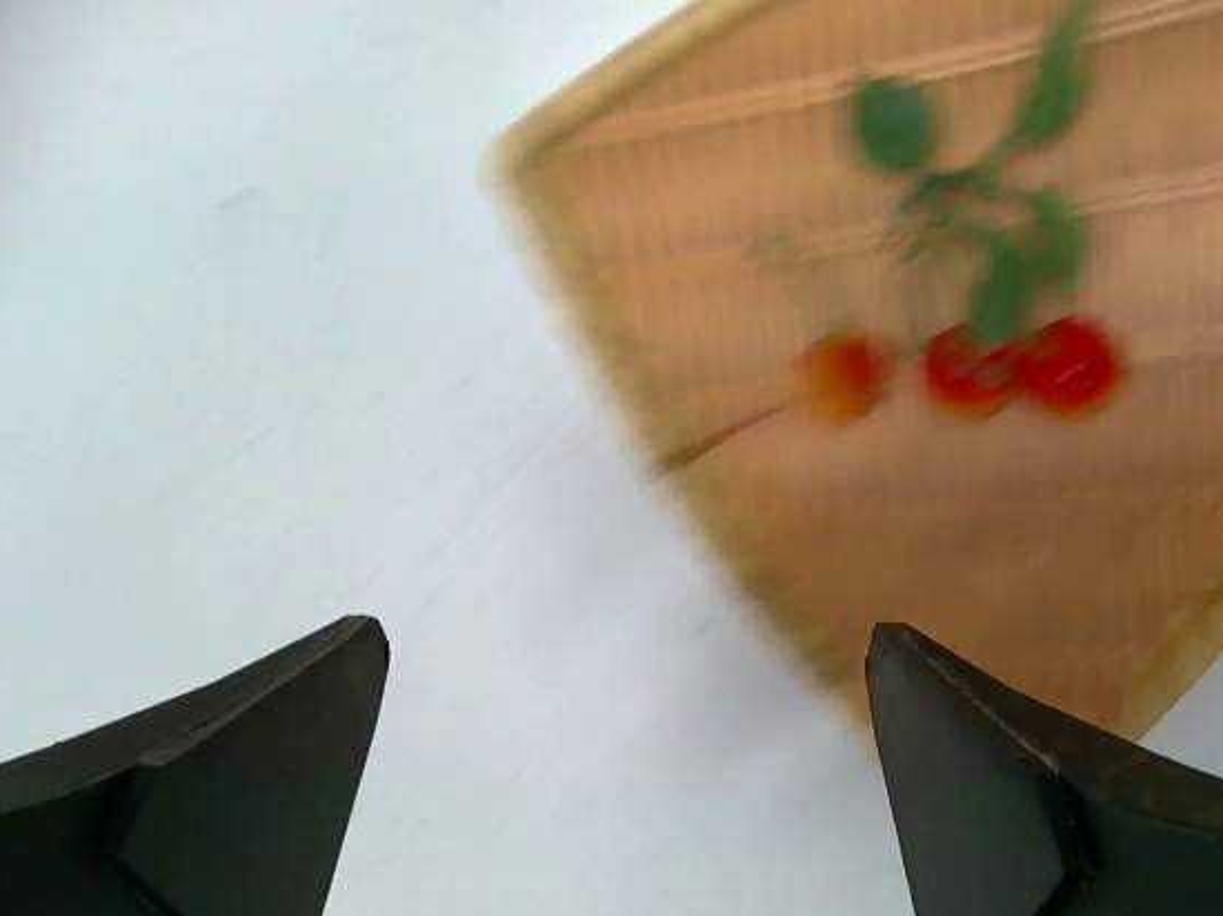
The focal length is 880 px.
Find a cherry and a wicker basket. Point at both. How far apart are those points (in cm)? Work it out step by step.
Cherry: at (1077, 367), depth ≈ 21.8 cm
Wicker basket: at (1086, 556), depth ≈ 22.1 cm
Difference across the image ≈ 4.8 cm
Depth difference = 22.1 - 21.8 = 0.3 cm
Straight-line distance = √(difference across the image² + depth difference²) = √(4.8² + 0.3²) = 4.8 cm
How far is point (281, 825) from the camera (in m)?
0.11
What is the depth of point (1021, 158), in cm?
20.9
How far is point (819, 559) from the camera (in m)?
0.24
